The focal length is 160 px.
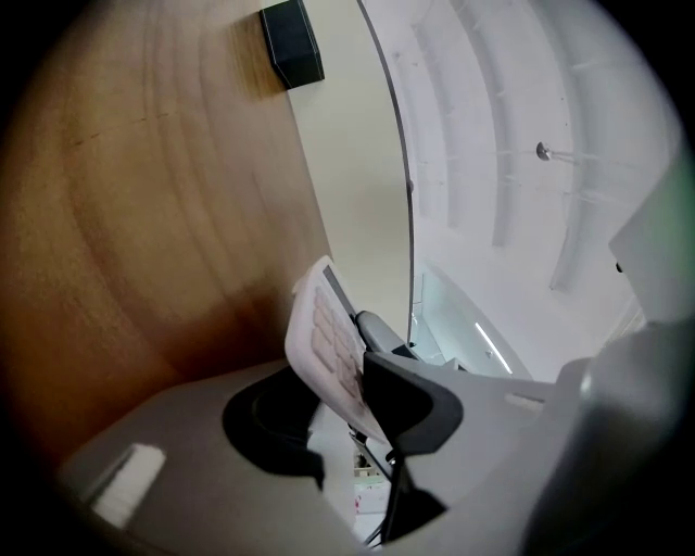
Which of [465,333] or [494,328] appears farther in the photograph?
[465,333]

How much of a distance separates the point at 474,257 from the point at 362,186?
10.019 feet

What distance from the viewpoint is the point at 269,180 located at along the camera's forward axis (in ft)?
0.51

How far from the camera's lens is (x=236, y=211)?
9.8 centimetres

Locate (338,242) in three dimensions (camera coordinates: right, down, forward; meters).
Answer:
(-0.021, -0.096, 0.482)

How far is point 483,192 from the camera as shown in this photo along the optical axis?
2393 mm

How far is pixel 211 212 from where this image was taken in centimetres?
7.5

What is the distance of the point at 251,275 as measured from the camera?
0.11 meters

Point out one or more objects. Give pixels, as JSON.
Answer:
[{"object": "calculator", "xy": [329, 330]}]

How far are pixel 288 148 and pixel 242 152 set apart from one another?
0.553 ft

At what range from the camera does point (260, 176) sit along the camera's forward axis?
0.14 metres

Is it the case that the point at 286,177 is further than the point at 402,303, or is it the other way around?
the point at 402,303

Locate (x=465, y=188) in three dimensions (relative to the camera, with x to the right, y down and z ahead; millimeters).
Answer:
(2523, -1824, 2764)

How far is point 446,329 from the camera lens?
10.370 feet

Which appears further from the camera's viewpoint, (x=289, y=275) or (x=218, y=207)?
(x=289, y=275)

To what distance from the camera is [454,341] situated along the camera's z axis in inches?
115.05

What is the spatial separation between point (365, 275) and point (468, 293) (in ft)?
7.06

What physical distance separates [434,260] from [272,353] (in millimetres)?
3199
